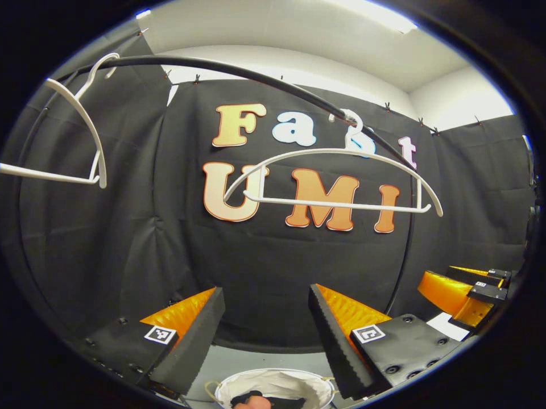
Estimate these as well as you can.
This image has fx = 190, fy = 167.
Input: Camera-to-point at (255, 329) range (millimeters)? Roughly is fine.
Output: 773 mm from the camera.
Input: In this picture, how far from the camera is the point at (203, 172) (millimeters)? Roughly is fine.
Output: Looks like 814 mm.
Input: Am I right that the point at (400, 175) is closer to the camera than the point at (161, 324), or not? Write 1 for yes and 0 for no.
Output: 0
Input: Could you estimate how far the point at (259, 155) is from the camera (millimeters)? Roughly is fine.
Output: The camera is 820 mm from the point at (259, 155).
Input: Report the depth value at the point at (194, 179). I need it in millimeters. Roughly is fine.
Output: About 816 mm from the camera.
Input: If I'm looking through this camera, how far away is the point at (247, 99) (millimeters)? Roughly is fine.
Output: I'd estimate 802 mm.
